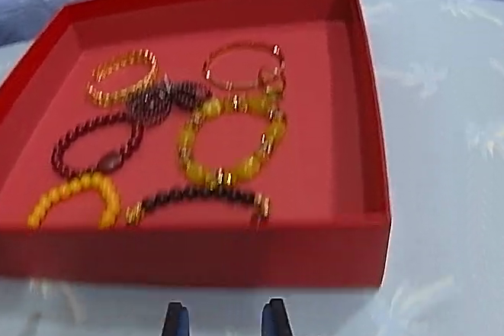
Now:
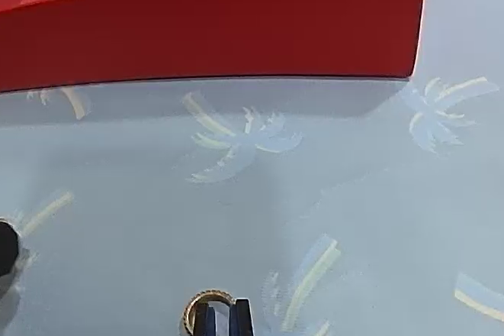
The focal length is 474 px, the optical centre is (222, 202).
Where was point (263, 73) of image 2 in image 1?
[242, 287]
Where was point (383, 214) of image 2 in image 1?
out of view
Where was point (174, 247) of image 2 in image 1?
out of view
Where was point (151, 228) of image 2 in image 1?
out of view
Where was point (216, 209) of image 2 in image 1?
out of view
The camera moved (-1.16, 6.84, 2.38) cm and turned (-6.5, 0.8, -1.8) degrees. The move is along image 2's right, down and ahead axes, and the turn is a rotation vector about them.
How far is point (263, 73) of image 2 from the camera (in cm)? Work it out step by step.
Same point in image 1: (242, 287)
Lens distortion: small
Corrected for the turn = (242, 287) rotated by (6.5, -0.8, 1.8) degrees = (233, 233)
Parallax in y = 233 − 73 = 160 px
Pixels from centre = 233 − 202 = 31 px
Depth = (focal length × move down − pixels from centre × move ahead) / parallax = (474 × 6.84 − 31 × 2.38) / 160 = (3242.16 − 73.78) / 160 = 3168.38 / 160 = 19.8 cm
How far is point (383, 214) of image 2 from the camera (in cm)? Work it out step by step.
Same point in image 1: out of view, so can't triangulate
Estimated depth ≈ 15.0 cm
